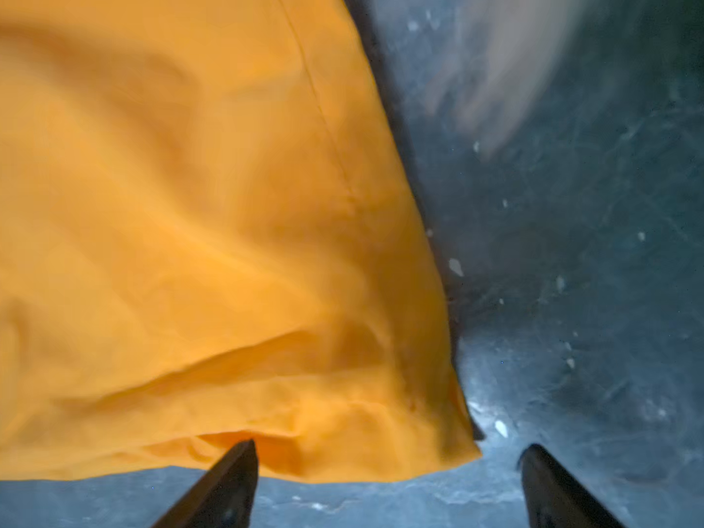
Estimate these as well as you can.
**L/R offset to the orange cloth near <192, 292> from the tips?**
From here, 8.0 cm to the left.

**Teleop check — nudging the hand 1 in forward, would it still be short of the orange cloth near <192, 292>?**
yes

